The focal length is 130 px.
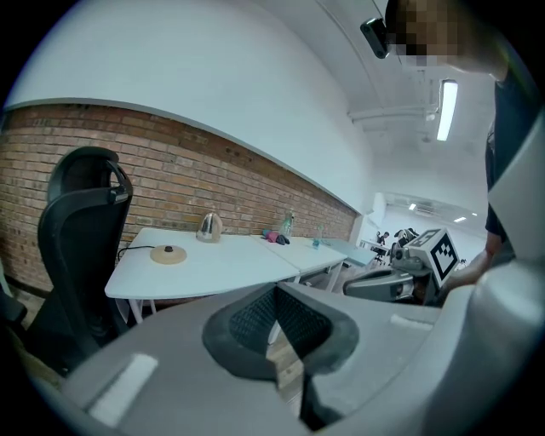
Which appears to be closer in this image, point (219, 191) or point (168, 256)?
point (168, 256)

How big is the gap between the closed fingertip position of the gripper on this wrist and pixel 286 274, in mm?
555

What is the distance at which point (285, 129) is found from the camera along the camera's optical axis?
3.224ft

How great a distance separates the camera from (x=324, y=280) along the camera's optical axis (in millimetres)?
2208

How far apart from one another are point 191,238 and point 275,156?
85.6cm

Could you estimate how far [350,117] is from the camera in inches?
68.90

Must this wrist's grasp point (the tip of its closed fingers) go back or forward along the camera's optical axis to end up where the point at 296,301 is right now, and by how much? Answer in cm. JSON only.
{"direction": "back", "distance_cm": 3.3}

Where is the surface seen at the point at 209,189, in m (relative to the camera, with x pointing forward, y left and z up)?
(0.841, 0.462, 0.196)

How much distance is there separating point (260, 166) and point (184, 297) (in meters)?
1.031

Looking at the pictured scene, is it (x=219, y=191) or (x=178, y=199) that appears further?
(x=219, y=191)

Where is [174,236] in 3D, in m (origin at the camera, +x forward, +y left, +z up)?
(0.652, 0.608, -0.116)

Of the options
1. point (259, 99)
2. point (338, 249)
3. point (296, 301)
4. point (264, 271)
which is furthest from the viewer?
point (338, 249)

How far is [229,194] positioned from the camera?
0.943 m

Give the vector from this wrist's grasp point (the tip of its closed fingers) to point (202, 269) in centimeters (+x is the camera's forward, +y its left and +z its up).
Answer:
(35.1, 30.5, -16.1)

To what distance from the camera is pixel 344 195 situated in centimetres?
199.3

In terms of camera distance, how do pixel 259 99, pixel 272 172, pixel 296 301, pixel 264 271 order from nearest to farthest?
pixel 296 301
pixel 264 271
pixel 259 99
pixel 272 172

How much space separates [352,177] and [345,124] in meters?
0.953

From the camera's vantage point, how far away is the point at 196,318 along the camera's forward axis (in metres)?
0.050

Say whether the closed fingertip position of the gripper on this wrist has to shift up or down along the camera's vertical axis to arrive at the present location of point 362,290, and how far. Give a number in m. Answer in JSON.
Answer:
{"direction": "down", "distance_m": 0.054}

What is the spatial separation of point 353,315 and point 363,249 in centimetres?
229.6

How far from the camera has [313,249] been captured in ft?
3.848

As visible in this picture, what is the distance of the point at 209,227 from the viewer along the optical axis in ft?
2.383

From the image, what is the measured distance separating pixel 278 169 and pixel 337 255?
3.331ft

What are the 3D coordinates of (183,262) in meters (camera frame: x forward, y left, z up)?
(0.454, 0.384, -0.192)

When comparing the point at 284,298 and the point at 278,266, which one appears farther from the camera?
the point at 278,266

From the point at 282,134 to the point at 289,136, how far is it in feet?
0.272

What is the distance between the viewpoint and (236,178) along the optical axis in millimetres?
952
